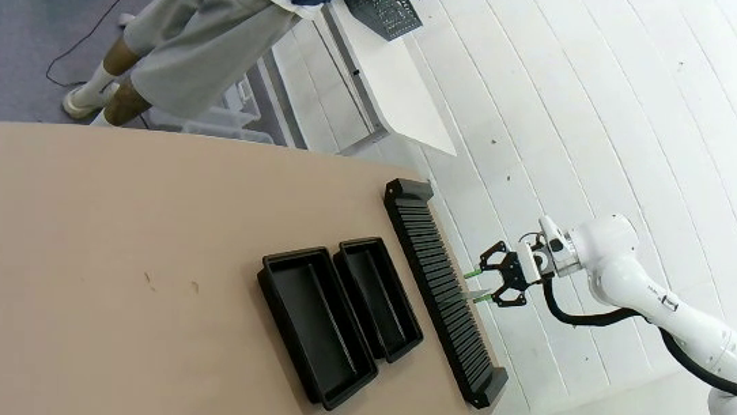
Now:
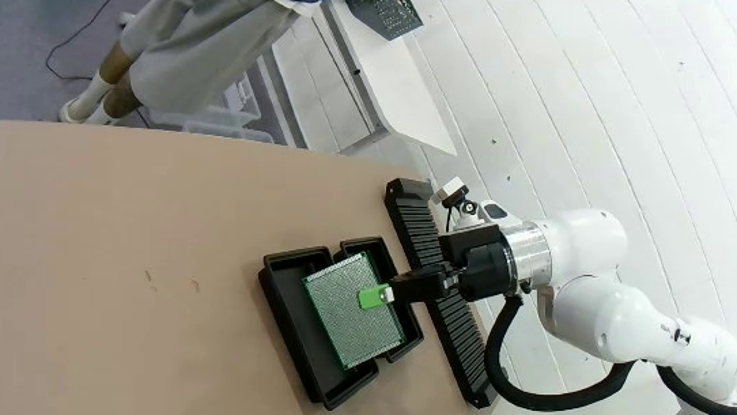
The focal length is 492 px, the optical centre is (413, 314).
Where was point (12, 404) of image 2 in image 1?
[12, 405]
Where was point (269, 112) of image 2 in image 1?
[269, 113]
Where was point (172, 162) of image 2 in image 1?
[171, 163]
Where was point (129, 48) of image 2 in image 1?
[134, 45]
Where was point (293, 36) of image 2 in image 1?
[293, 37]
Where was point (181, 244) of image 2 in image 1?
[180, 245]
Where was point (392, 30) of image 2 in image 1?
[391, 31]
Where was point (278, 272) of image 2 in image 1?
[277, 273]
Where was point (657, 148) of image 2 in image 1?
[657, 148]
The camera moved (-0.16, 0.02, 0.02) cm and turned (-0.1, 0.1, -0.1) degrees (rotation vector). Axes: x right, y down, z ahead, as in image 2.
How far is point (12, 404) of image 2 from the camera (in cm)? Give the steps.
In image 1: (12, 405)
Lens distortion: too large to triangulate
Depth: about 26.1 cm
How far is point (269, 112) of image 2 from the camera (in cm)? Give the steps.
In image 1: (269, 113)
Lens distortion: too large to triangulate
Depth: about 231.8 cm
